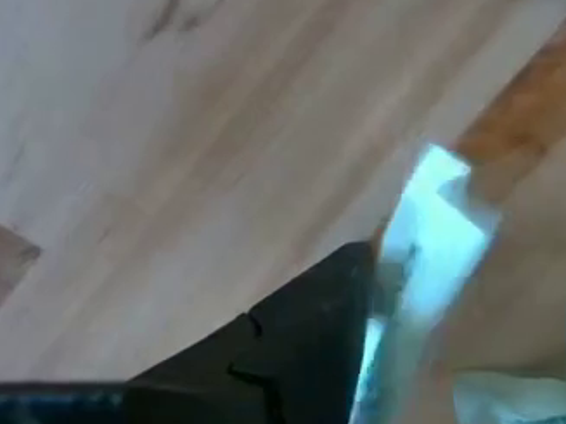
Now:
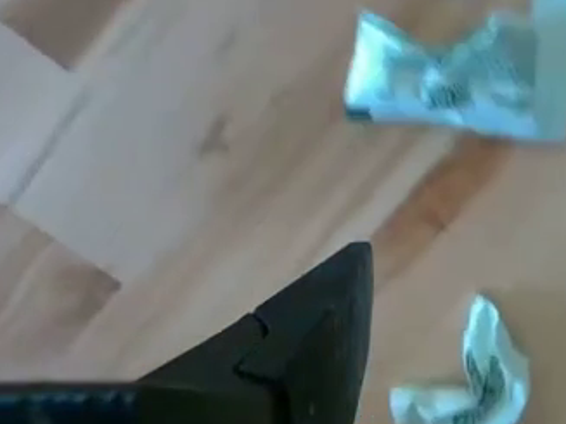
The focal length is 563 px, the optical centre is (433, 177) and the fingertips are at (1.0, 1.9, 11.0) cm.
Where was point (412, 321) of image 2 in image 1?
[493, 289]
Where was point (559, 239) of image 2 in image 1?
out of view
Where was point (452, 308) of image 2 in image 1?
[551, 271]
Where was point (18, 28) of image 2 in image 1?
out of view
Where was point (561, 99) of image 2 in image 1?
out of view
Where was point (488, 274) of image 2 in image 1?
out of view
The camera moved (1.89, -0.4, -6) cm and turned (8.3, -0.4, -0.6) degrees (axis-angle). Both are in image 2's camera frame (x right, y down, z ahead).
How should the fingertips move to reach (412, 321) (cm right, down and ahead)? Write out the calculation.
Same point in image 1: (493, 289)
Lens distortion: small
Without the rotation = (493, 289) rotated by (-8.3, 0.4, 0.6) degrees = (498, 378)
Shift in x = 498 - 412 = 86 px
Pixels from centre = 498 - 433 = 65 px
Depth = (focal length × move right - pixels from centre × move ahead) / shift = (563 × 1.89 - 65 × (-6)) / 86 = (1064.07 - (-390)) / 86 = 1454.07 / 86 = 16.9 cm
Right of the camera = (x - centre x) × depth / focal length = (412 - 433) × 16.9 / 563 = -0.6 cm
Down from the camera = (y - centre y) × depth / focal length = (321 - 177) × 16.9 / 563 = 4.3 cm
Offset = (right, down, depth) - fingertips = (-0.6, 4.3, 16.9) - (1.0, 1.9, 11.0) = (-1.6, 2.4, 5.9) cm
Would closing now pinch that exact spot? no
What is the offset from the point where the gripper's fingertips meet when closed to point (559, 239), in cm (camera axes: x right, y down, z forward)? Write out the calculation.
Same point in image 1: out of view, so can't triangulate
Depth ≈ 17.1 cm
Right of the camera = (x - centre x) × depth / focal length = (559 - 433) × 17.1 / 563 = 3.8 cm
Down from the camera = (y - centre y) × depth / focal length = (239 - 177) × 17.1 / 563 = 1.9 cm
Offset = (right, down, depth) - fingertips = (3.8, 1.9, 17.1) - (1.0, 1.9, 11.0) = (2.8, 0.0, 6.1) cm
Would closing now pinch that exact spot? no
